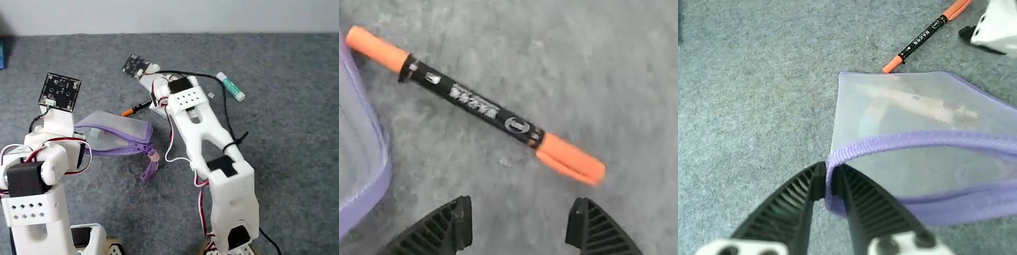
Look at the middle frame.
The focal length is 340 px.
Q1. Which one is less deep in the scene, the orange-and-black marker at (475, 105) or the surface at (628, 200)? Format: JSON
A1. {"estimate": "orange-and-black marker at (475, 105)"}

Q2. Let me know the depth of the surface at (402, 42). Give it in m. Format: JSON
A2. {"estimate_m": 0.178}

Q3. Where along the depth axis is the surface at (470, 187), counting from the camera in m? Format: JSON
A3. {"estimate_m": 0.189}

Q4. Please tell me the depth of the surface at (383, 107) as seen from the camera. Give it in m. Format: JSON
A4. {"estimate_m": 0.174}

